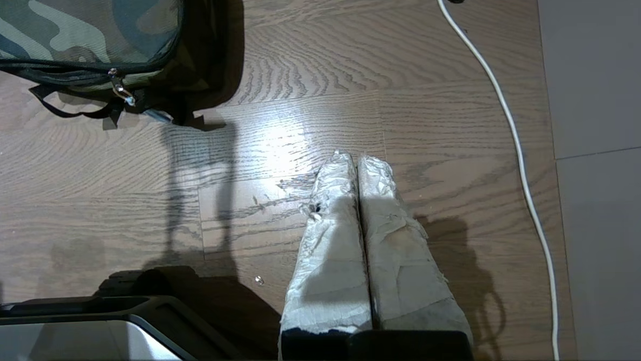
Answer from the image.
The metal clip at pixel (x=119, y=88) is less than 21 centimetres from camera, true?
no
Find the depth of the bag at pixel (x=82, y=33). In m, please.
Maybe 0.446 metres.
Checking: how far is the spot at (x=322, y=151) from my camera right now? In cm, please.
Looks like 59.0 centimetres.
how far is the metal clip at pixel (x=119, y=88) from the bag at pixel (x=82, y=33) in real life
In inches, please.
Somewhere around 3.0 inches.
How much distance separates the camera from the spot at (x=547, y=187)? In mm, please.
It's roughly 559 millimetres from the lens.
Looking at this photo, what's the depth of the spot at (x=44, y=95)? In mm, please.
Depth: 496 millimetres.
